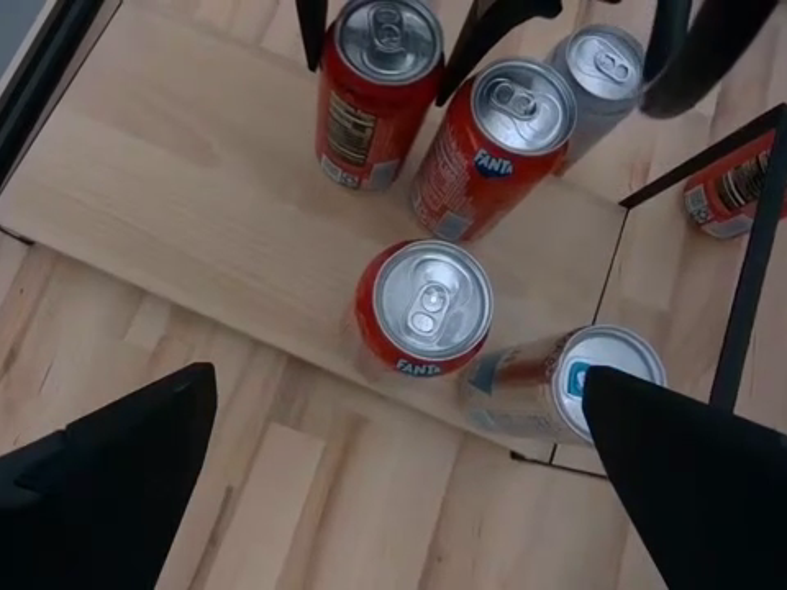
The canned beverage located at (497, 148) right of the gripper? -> Yes
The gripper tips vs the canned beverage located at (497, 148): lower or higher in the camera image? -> Lower
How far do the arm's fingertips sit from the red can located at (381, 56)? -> 20.8 cm
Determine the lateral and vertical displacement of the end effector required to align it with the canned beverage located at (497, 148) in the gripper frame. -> Right 5.8 cm, then up 3.7 cm
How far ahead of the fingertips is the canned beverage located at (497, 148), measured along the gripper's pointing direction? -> 17.4 cm
